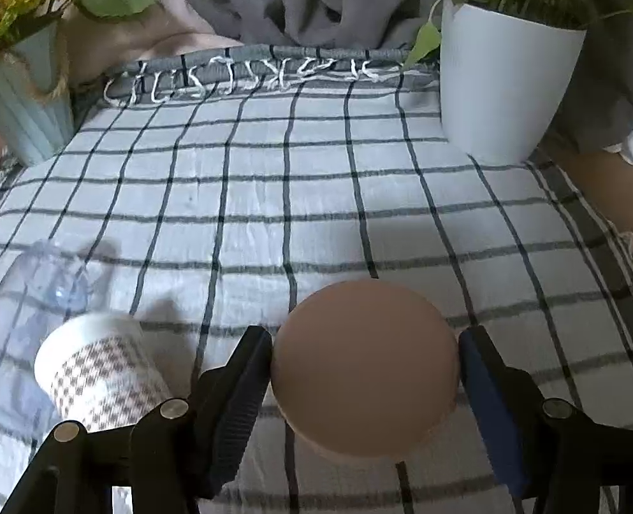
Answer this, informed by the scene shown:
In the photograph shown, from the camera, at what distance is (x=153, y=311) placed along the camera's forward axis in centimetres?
25.9

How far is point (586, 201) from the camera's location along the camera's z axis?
0.299 m

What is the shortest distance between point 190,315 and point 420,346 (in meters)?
0.188

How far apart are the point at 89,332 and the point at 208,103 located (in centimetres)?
36.7

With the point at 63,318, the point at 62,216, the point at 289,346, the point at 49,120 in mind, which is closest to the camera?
the point at 289,346

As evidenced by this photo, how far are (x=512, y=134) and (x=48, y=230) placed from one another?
462 millimetres

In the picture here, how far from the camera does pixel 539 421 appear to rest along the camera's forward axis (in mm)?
64

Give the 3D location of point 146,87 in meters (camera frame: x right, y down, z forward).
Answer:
(-0.242, -0.227, 0.470)

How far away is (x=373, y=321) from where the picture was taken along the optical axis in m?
0.114

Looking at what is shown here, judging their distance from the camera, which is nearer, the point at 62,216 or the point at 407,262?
the point at 407,262

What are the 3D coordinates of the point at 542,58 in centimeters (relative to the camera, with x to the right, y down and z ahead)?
(18.5, -16.5, 25.6)

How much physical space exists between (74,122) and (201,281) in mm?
366

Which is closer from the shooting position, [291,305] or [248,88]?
[291,305]

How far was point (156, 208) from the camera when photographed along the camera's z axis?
331mm

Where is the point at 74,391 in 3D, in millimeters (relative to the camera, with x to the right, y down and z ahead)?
(-119, 66, 156)

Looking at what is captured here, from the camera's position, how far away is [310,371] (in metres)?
0.107

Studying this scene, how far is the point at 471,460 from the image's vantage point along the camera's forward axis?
0.182 m

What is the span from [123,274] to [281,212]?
13.8 cm

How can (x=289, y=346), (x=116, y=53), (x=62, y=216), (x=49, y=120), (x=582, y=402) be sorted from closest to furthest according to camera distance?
1. (x=289, y=346)
2. (x=582, y=402)
3. (x=62, y=216)
4. (x=49, y=120)
5. (x=116, y=53)

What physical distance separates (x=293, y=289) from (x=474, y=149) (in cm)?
23.4

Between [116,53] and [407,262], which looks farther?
[116,53]

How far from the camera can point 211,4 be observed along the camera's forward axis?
44.7 centimetres

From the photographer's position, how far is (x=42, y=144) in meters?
0.396
